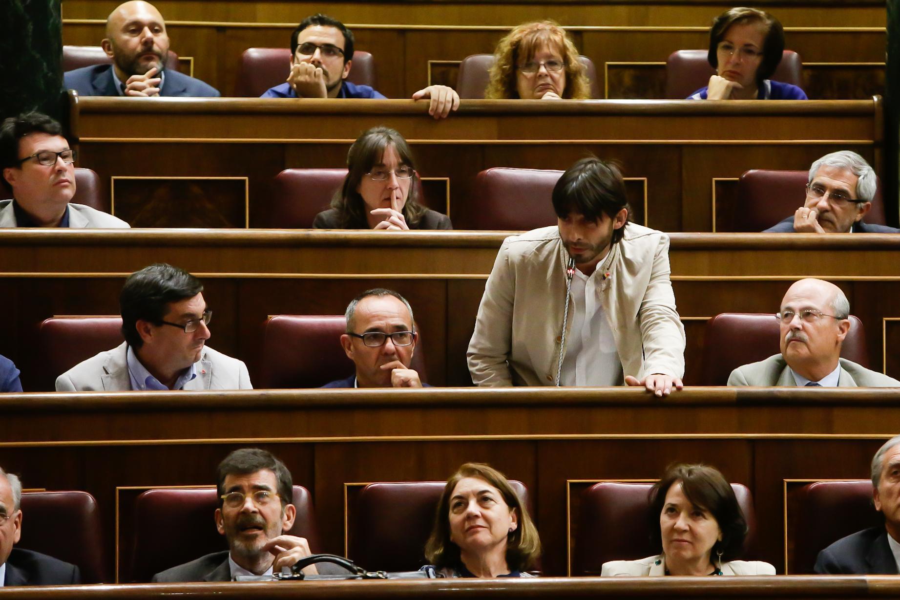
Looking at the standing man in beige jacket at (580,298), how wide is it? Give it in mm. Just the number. 491
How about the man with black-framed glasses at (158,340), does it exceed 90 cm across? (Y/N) N
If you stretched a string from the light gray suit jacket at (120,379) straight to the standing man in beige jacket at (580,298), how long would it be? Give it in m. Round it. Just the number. 1.11
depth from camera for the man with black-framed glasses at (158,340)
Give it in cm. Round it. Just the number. 468
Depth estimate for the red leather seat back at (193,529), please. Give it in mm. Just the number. 4304
